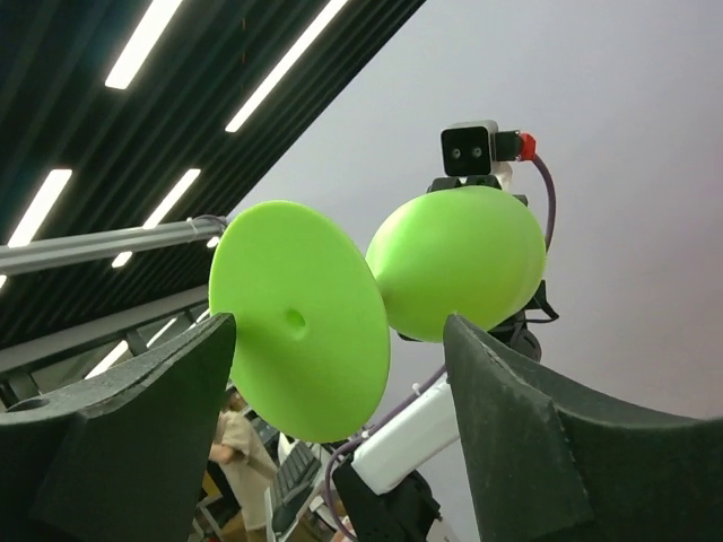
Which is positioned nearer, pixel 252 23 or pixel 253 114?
pixel 252 23

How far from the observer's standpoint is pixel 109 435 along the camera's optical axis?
0.241 ft

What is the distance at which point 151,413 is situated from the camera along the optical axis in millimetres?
89

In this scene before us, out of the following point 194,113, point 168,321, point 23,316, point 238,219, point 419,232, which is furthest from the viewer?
point 168,321

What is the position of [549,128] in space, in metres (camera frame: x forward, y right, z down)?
(0.642, 0.282, -0.206)

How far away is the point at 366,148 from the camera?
0.771 metres

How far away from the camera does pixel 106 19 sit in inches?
68.50

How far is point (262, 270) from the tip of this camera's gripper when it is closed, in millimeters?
35

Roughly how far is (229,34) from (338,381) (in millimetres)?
2549

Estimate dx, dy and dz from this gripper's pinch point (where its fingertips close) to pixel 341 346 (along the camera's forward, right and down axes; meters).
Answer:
(-0.028, 0.002, 0.002)

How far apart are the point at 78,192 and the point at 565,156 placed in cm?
261.1

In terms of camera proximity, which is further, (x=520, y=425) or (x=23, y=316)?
(x=23, y=316)

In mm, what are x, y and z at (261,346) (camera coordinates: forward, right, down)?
(135, -30, 24)

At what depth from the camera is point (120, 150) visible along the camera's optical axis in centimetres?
238.7

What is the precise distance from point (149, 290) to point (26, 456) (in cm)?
457.3

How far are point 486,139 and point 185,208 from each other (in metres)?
3.380

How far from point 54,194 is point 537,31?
98.05 inches

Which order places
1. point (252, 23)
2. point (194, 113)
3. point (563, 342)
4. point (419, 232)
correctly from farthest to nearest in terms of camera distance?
point (194, 113) → point (252, 23) → point (563, 342) → point (419, 232)

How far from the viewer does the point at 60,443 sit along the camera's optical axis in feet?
0.202

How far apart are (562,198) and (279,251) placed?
631 millimetres

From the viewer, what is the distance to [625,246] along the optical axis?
631mm

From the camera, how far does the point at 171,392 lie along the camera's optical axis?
0.322 feet

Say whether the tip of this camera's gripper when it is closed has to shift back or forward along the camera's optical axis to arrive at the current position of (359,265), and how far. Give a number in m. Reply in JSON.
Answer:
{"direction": "back", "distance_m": 0.037}

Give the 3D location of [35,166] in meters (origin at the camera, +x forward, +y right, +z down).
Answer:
(2.083, -1.545, -0.486)

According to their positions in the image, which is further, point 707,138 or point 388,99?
point 388,99

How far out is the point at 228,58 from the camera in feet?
7.883

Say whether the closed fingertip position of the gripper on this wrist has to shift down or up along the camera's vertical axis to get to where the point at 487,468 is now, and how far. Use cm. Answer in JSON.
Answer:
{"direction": "down", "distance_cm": 2.7}
